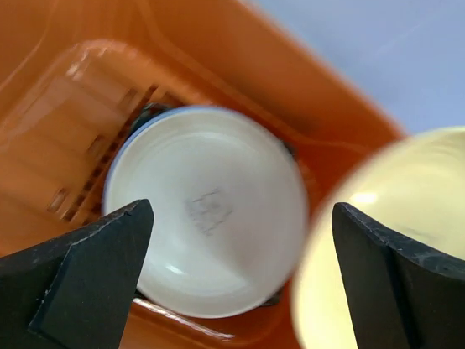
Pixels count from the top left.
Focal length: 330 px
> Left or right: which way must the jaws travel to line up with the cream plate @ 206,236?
left
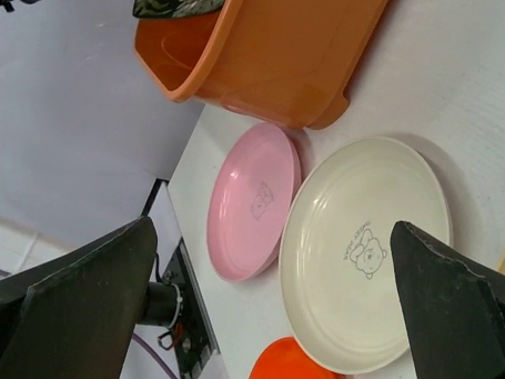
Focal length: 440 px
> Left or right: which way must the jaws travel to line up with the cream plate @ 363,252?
right
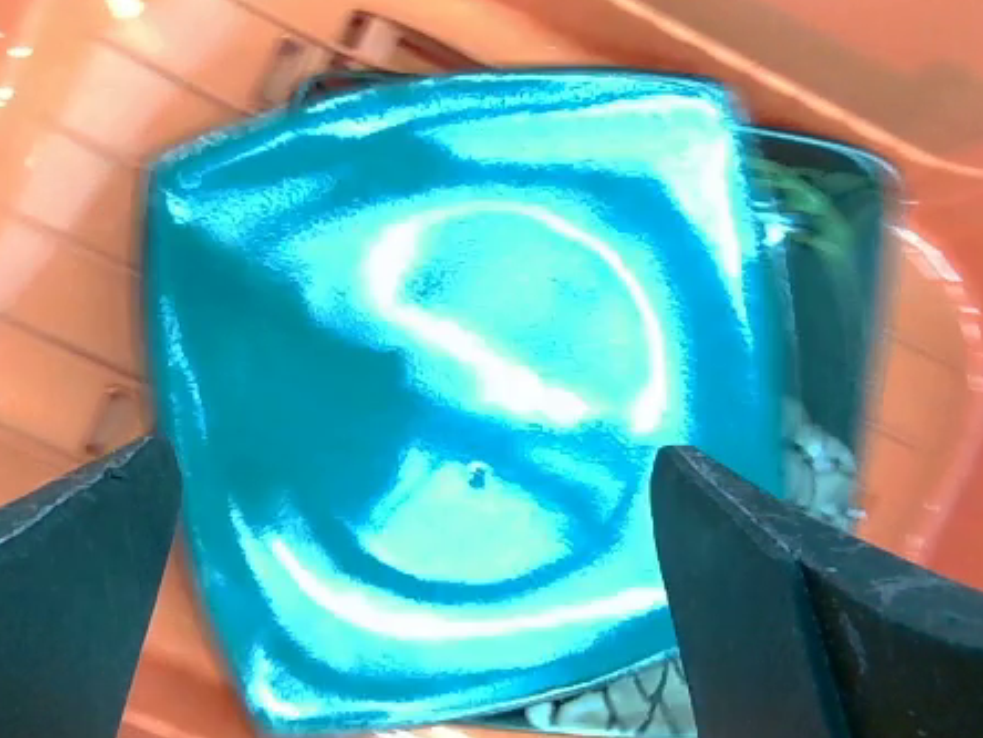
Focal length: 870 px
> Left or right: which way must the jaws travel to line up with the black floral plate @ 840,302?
right
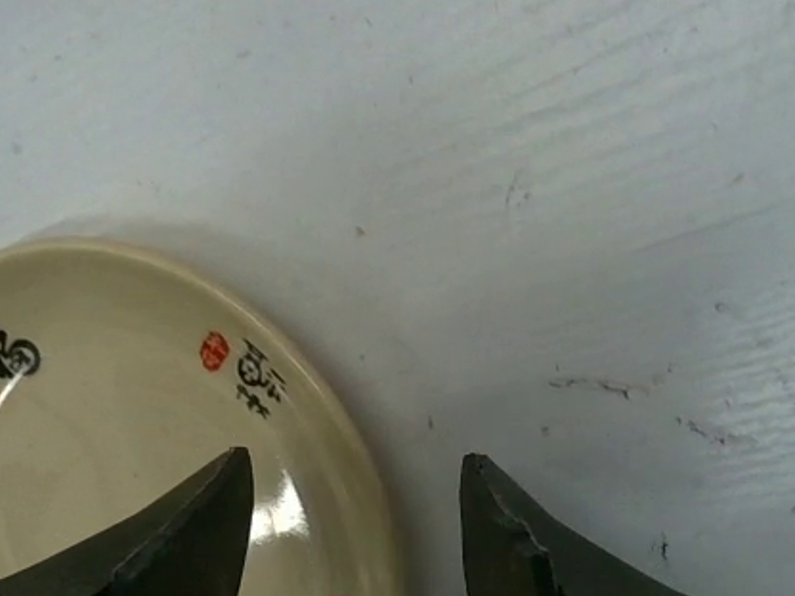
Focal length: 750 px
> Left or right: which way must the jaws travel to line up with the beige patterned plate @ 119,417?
left
